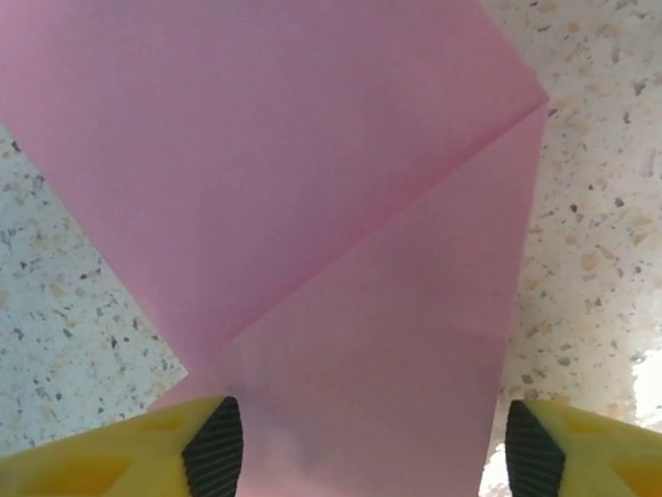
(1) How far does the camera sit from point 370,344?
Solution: 119 mm
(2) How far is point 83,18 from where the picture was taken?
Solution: 134 mm
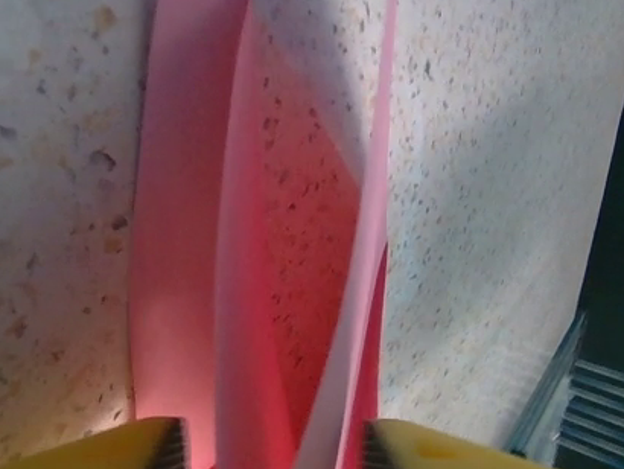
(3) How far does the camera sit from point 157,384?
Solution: 104 mm
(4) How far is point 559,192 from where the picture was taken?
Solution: 367 mm
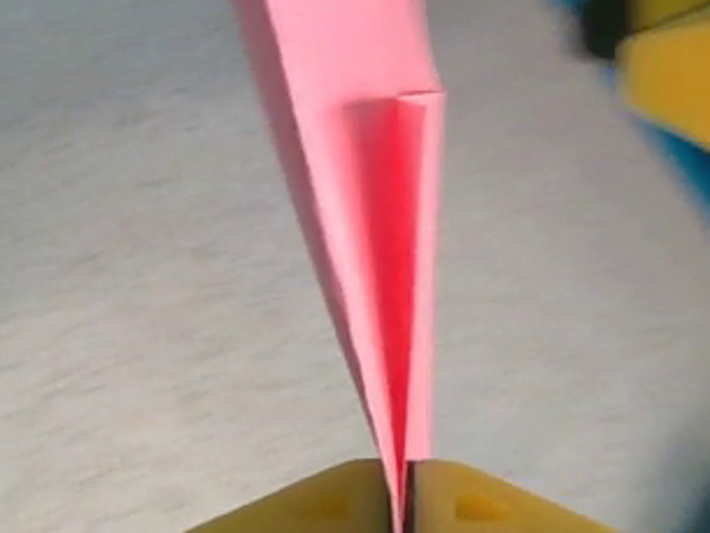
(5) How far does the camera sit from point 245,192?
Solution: 432 mm
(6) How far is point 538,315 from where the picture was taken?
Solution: 510 mm
